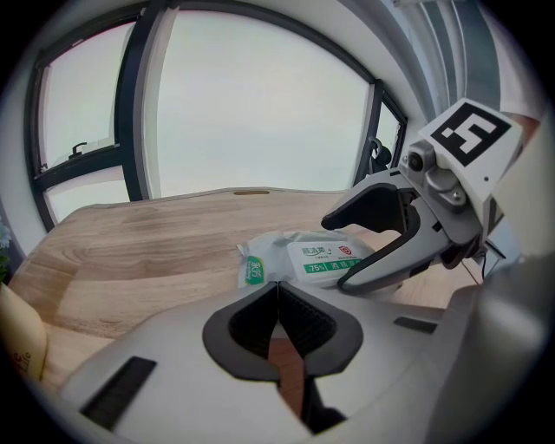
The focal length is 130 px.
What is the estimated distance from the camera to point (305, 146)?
2.669 feet

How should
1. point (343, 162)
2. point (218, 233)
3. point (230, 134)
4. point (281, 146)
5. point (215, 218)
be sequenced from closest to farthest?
point (218, 233)
point (215, 218)
point (230, 134)
point (281, 146)
point (343, 162)

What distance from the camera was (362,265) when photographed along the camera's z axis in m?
0.093

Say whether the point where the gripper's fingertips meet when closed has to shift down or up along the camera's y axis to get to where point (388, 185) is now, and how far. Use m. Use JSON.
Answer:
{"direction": "up", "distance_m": 0.091}

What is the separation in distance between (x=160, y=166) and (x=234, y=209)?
604mm

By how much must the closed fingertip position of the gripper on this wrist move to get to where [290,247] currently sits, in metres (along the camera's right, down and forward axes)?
(0.008, -0.022, 0.039)

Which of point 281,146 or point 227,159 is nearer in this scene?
point 227,159

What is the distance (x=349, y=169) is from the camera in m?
1.109

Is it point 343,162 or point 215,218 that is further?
point 343,162

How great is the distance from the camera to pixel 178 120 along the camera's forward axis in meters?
0.451

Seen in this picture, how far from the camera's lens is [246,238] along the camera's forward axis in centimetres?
21.4

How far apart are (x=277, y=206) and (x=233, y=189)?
0.184 metres

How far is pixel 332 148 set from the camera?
91.3 cm

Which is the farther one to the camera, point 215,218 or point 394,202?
point 215,218

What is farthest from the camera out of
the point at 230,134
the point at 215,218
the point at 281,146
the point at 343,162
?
the point at 343,162

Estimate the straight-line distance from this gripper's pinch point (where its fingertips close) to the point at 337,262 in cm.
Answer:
6.1

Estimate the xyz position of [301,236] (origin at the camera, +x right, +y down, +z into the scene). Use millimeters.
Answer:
(32, 21, 172)

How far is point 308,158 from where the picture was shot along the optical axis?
87.2 centimetres

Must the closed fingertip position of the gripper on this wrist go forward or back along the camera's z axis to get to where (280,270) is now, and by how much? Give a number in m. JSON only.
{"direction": "forward", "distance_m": 0.019}

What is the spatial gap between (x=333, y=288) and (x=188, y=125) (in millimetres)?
815

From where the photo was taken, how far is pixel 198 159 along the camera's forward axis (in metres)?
0.591

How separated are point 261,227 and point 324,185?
98.2cm

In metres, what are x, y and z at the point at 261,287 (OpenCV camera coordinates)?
(-0.013, 0.053, 0.096)

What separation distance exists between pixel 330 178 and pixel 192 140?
1.036m

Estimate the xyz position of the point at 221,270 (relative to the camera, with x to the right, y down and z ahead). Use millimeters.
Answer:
(-71, 63, 153)

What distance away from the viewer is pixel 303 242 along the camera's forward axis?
0.523 feet

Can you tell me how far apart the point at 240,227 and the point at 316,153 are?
892 mm
